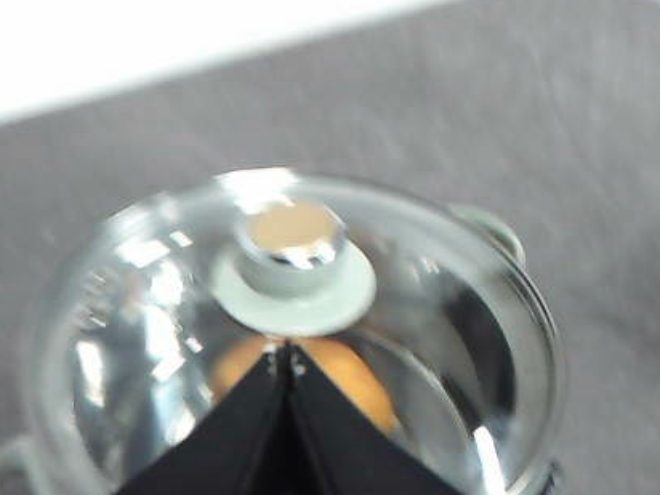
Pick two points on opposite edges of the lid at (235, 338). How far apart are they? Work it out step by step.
Real span ≈ 23.9 cm
Edges: (26, 338), (553, 338)
Span in pixels = 553 - 26 = 527 px
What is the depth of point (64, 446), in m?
0.291
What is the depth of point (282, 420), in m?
0.110
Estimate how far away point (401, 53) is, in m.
0.875
